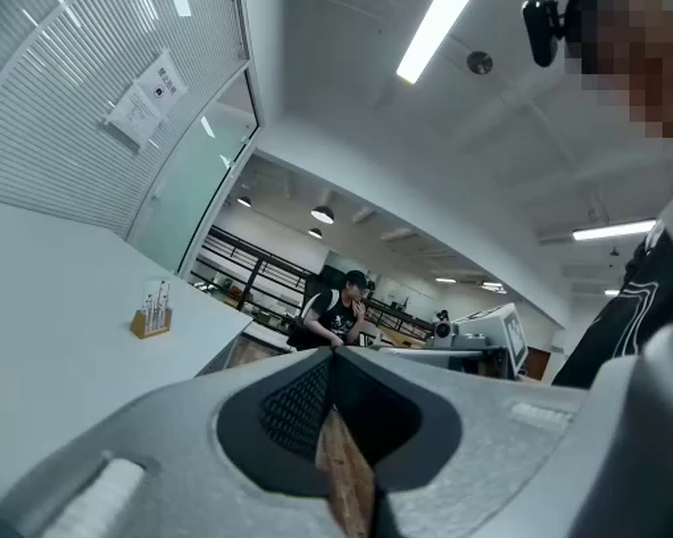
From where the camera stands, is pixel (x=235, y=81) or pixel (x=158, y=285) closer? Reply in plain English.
Of pixel (x=235, y=81) and pixel (x=158, y=285), nearest the camera position is pixel (x=158, y=285).

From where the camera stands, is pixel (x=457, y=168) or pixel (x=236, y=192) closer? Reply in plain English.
Of pixel (x=457, y=168) and pixel (x=236, y=192), nearest the camera position is pixel (x=457, y=168).

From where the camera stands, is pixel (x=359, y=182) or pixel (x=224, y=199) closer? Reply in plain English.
Of pixel (x=359, y=182) and pixel (x=224, y=199), nearest the camera position is pixel (x=224, y=199).

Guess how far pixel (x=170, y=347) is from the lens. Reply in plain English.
Pixel (x=170, y=347) appears at a camera distance of 0.39 meters.

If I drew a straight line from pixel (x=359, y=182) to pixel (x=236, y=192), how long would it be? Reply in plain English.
In the real scene, pixel (x=359, y=182) and pixel (x=236, y=192) are separated by 3.52 meters, point to point.

